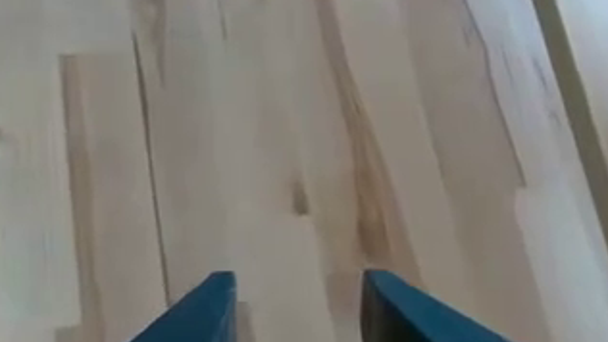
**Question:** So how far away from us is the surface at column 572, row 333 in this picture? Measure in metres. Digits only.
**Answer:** 0.38

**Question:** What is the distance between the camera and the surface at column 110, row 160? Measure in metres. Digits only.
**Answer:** 0.34

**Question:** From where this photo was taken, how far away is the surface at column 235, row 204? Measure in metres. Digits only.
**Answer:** 0.35

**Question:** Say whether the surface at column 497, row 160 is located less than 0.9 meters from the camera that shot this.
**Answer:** Yep.

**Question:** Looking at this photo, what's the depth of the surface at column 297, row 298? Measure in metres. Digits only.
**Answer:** 0.34

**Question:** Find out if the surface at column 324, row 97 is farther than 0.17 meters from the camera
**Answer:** Yep.

